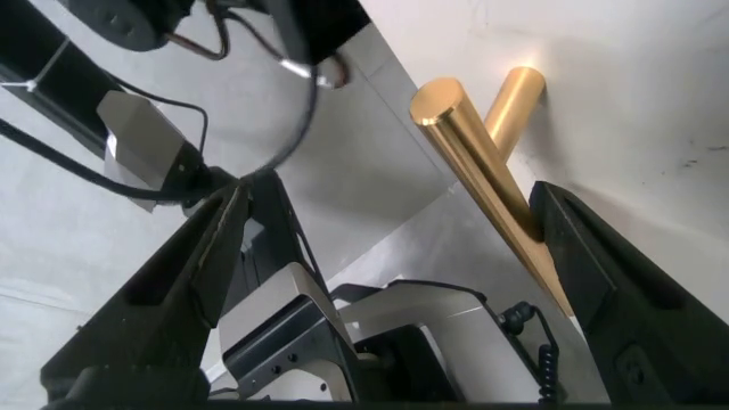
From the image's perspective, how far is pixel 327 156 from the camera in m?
0.786

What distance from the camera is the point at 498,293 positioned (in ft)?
2.522

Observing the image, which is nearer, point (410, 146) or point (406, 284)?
point (406, 284)

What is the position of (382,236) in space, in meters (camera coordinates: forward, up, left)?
(1.008, -0.087, -0.054)

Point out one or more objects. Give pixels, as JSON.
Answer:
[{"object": "handle", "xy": [484, 171]}]

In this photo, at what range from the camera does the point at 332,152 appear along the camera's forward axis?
0.781m

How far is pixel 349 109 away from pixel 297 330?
0.451m

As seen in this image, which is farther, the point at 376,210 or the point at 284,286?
the point at 376,210

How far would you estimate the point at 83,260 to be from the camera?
717mm

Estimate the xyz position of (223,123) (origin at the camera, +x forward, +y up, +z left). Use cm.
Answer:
(67.0, 14.4, 24.9)

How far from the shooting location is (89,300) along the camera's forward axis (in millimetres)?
785

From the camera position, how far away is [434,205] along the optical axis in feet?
3.162

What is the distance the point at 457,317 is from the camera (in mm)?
547

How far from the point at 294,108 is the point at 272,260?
13.07 inches

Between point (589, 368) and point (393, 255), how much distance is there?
1.591 feet

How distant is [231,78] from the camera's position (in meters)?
0.624

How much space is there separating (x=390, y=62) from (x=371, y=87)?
56mm

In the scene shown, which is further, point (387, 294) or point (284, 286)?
point (387, 294)
